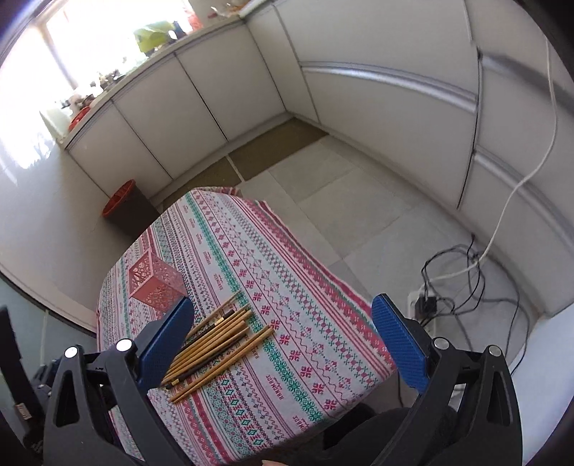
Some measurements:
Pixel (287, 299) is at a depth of 32.2cm.
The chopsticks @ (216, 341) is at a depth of 31.3cm.
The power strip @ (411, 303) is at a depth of 45.0cm.
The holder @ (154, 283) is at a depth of 33.1cm.
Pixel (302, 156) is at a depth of 98.7cm.
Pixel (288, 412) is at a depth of 22.2cm.
